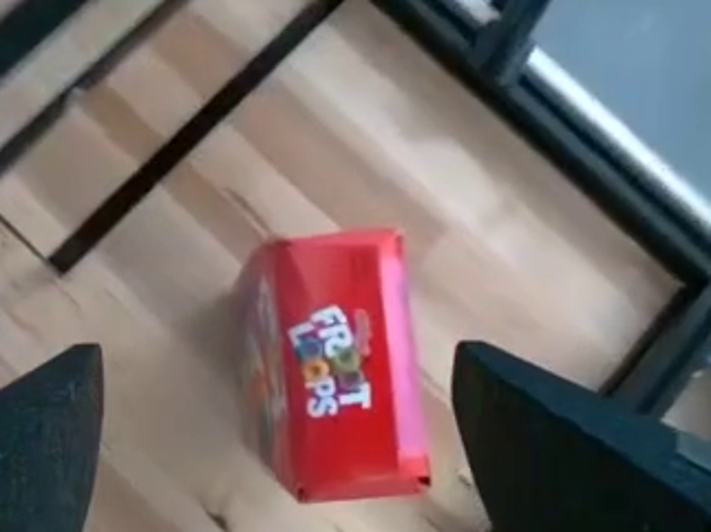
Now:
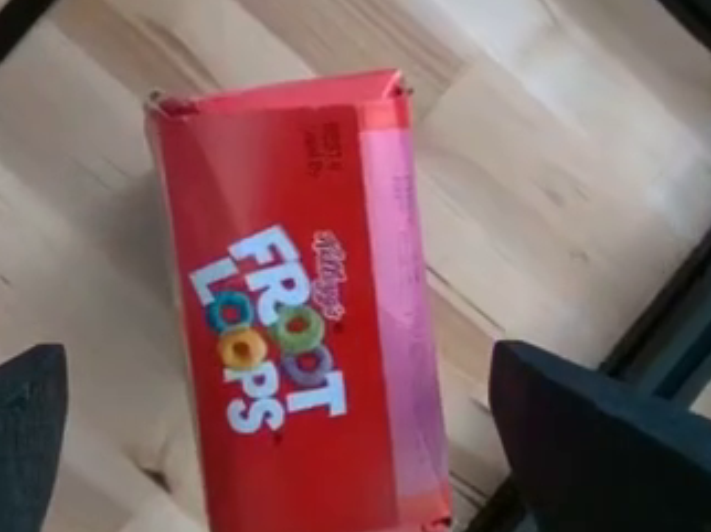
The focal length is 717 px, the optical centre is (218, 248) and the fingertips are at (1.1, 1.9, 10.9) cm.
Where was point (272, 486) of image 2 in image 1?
[330, 448]
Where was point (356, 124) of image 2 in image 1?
[378, 255]
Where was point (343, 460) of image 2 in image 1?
[369, 434]
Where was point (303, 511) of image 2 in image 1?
[348, 463]
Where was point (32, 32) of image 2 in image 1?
[150, 194]
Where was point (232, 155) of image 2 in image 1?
[312, 267]
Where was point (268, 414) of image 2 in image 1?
[329, 406]
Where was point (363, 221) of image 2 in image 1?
[381, 306]
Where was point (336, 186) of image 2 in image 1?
[367, 286]
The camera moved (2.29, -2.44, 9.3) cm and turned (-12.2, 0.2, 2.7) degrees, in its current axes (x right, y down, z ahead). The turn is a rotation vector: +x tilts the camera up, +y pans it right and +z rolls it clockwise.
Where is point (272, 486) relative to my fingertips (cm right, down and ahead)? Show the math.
In image 1: (330, 448)
Lens distortion: small
Without the rotation = (330, 448) rotated by (12.2, -0.2, -2.7) degrees = (329, 285)
Disparity in y = 285 - 486 = -201 px
Pixels from centre = 285 - 248 = 37 px
Depth = (focal length * move down - pixels from centre * move ahead) / disparity = (717 * (-2.44) - 37 * 9.3) / (-201) = (-1749.48 - 344.1) / (-201) = -2093.58 / (-201) = 10.4 cm
Right of the camera = (x - centre x) * depth / focal length = (272 - 218) * 10.4 / 717 = 0.8 cm
Down from the camera = (y - centre y) * depth / focal length = (486 - 248) * 10.4 / 717 = 3.5 cm
Offset = (right, down, depth) - fingertips = (0.8, 3.5, 10.4) - (1.1, 1.9, 10.9) = (-0.3, 1.6, -0.5) cm
Between the fingers? maybe
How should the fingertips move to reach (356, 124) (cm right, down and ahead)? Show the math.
In image 1: (378, 255)
Lens distortion: small
Without the rotation = (378, 255) rotated by (12.2, -0.2, -2.7) degrees = (375, 93)
Disparity in y = 93 - 124 = -31 px
Pixels from centre = 93 - 248 = -155 px
Depth = (focal length * move down - pixels from centre * move ahead) / disparity = (717 * (-2.44) - (-155) * 9.3) / (-31) = (-1749.48 - (-1441.5)) / (-31) = -307.98 / (-31) = 9.9 cm
Right of the camera = (x - centre x) * depth / focal length = (356 - 218) * 9.9 / 717 = 1.9 cm
Down from the camera = (y - centre y) * depth / focal length = (124 - 248) * 9.9 / 717 = -1.7 cm
Offset = (right, down, depth) - fingertips = (1.9, -1.7, 9.9) - (1.1, 1.9, 10.9) = (0.8, -3.6, -1.0) cm
Between the fingers? no
